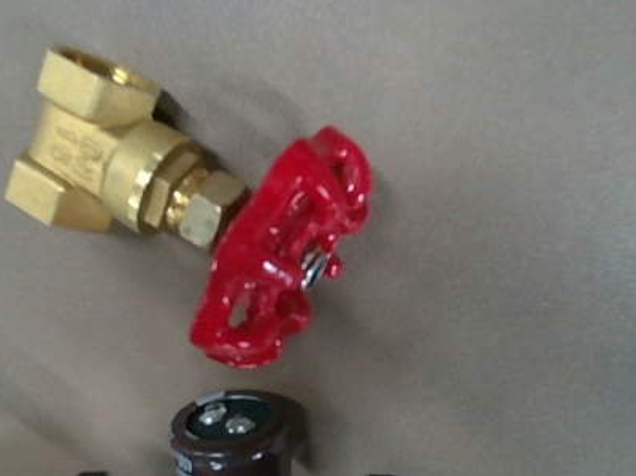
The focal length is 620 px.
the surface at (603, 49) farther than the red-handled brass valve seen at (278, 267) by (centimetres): 3.2
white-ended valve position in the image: White-ended valve not found
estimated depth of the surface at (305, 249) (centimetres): 11.3
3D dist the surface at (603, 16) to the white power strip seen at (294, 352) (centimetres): Not visible
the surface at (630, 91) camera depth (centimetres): 13.9
